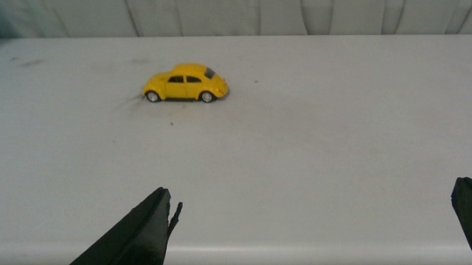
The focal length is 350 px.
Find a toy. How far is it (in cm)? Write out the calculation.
Position in the image: (192, 81)
Endpoints: (147, 83), (226, 83)
Apparent span = 226 − 147 = 79 px
True span ≈ 11.0 cm
Depth = focal length × true span / apparent span = 350 × 11.0 / 79 = 48.7 cm
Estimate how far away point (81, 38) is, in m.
0.73
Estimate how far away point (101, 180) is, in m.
0.38
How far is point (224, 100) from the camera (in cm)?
51.3
